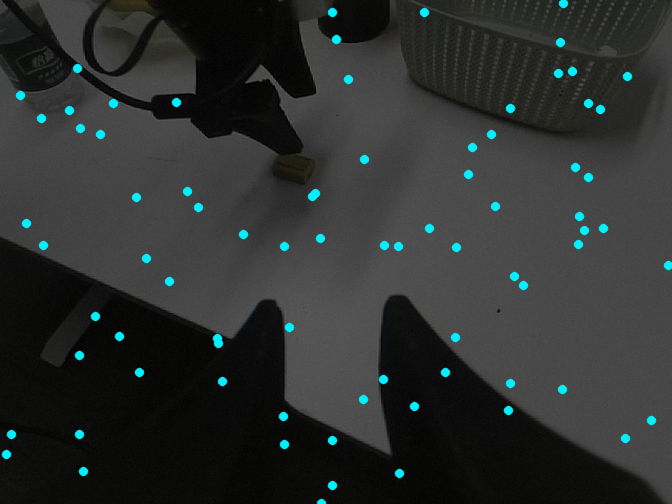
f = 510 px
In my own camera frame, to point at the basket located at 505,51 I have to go up.
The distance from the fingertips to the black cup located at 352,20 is 449 millimeters.
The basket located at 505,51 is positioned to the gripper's right.
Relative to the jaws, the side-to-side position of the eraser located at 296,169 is 24 millimeters to the left.
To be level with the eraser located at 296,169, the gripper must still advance 304 millimeters.
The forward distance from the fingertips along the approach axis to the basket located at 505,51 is 306 millimeters.
